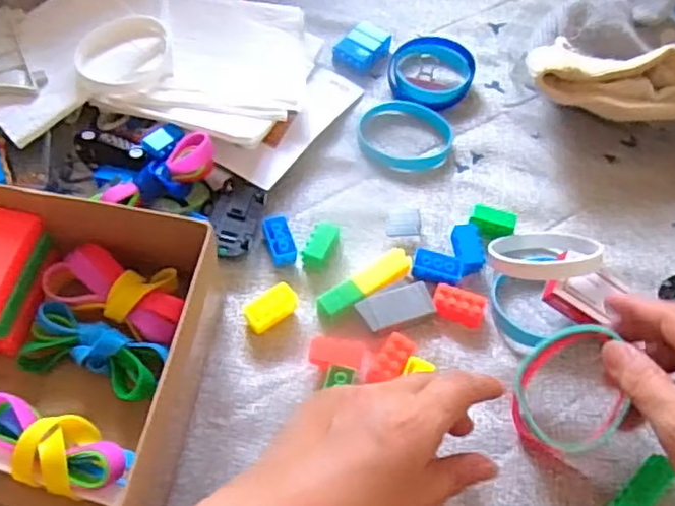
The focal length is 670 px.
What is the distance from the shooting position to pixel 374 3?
0.615m

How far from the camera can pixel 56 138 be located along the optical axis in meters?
0.501

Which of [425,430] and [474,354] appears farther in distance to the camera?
[474,354]

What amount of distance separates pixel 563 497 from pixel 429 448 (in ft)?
0.429

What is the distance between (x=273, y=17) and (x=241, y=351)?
274 mm

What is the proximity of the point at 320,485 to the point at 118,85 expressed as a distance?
323 mm

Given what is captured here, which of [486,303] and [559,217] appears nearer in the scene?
[486,303]

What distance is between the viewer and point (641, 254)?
1.552 feet

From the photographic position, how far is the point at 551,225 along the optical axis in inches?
19.12

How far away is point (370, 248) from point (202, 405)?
0.153 meters

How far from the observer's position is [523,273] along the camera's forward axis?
0.442m

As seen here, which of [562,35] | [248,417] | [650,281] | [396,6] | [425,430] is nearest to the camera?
[425,430]

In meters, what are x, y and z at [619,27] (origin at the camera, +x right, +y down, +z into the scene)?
(0.226, -0.181, 0.539)

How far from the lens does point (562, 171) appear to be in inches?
20.20

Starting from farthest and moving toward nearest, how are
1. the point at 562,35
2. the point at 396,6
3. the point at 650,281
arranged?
1. the point at 396,6
2. the point at 562,35
3. the point at 650,281

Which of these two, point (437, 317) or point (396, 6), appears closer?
point (437, 317)

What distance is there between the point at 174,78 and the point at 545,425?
346 mm

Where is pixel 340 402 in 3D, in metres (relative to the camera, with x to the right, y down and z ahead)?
(0.001, 0.071, 0.318)

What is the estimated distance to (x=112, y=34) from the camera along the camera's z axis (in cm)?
48.7

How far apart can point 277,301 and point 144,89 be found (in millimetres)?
183

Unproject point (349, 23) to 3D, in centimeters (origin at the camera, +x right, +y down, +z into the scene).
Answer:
(1.0, -20.4, 59.8)

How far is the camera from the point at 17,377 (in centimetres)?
39.9

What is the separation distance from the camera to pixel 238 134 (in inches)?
18.20
